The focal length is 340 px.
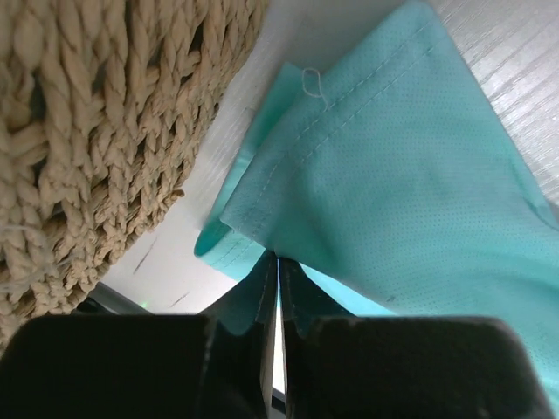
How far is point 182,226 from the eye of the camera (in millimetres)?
210

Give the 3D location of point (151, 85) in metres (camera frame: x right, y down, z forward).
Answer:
(-0.029, -0.029, 0.076)

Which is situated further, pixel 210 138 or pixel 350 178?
pixel 210 138

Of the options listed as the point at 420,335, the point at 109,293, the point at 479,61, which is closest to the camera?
the point at 420,335

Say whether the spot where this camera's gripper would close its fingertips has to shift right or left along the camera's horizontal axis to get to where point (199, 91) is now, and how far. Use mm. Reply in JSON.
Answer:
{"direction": "left", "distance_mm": 24}

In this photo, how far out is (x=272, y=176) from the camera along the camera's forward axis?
14.1 centimetres

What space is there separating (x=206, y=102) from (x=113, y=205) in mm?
51

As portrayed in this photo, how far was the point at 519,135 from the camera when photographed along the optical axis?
0.405 ft

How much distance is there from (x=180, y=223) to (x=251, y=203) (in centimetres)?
7.9

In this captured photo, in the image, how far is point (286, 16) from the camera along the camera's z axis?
120 millimetres

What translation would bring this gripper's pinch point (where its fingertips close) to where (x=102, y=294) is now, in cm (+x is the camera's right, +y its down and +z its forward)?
(-15.7, 5.4, 15.3)

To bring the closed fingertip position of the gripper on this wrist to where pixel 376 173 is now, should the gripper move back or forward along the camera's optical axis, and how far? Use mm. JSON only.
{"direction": "back", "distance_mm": 19}

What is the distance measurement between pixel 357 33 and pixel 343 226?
0.070 meters

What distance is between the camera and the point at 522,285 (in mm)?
143

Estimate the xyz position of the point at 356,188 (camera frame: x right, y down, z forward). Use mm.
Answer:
(29, -10, 132)

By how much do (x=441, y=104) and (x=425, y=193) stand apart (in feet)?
0.108

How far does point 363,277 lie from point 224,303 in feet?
0.230

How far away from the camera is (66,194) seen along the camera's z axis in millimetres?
72

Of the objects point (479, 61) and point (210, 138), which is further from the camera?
point (210, 138)

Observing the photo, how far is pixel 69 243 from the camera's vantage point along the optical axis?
0.085m

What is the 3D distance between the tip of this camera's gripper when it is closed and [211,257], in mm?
53

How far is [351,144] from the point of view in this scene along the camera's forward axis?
129 millimetres

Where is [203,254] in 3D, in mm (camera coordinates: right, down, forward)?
(-43, 22, 188)

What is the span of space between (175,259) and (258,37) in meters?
0.158

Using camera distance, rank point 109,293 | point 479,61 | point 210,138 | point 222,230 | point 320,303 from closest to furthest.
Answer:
point 320,303
point 479,61
point 210,138
point 222,230
point 109,293

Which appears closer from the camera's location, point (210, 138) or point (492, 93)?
point (492, 93)

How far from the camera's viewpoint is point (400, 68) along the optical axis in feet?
0.386
